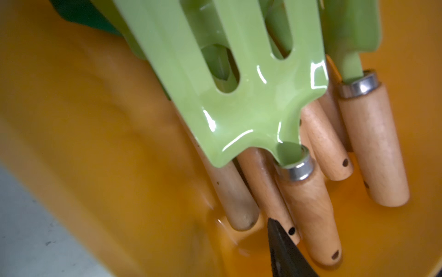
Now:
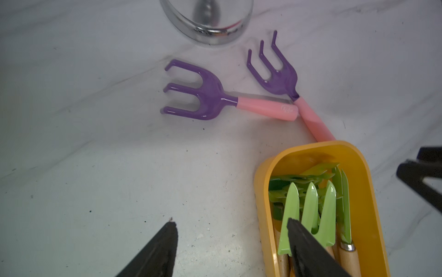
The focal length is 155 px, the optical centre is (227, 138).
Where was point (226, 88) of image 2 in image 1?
out of view
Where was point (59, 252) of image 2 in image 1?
out of view
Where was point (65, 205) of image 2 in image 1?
out of view
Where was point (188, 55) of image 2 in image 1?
out of view
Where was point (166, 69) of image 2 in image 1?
out of view
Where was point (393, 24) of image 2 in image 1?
out of view
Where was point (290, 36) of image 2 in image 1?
out of view
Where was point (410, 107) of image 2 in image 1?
out of view
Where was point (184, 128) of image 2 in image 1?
out of view
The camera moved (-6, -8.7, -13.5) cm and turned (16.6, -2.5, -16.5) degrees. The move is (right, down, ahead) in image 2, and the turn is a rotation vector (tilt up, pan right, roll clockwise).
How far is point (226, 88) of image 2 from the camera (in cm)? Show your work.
Same point in image 1: out of view, so can't triangulate
Depth by eye ≈ 24.3 cm
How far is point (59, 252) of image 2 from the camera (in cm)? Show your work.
Same point in image 1: out of view, so can't triangulate
Depth by eye ≈ 17.8 cm
